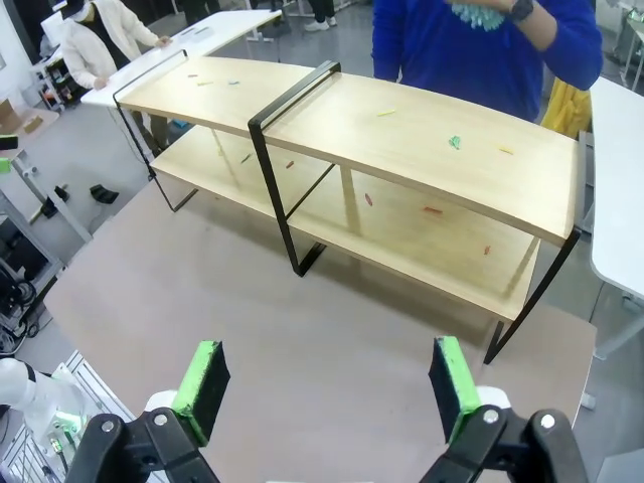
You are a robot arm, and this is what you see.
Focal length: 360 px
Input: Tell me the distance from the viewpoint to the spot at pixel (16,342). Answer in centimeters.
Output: about 170.3 cm
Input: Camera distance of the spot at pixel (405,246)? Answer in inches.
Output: about 21.5 in
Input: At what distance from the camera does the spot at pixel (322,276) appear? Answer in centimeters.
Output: about 72.5 cm
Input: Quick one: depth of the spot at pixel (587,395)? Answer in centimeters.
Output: about 115.1 cm
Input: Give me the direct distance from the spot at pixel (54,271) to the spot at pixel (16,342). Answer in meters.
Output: about 0.568 m
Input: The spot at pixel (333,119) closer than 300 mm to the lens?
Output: no
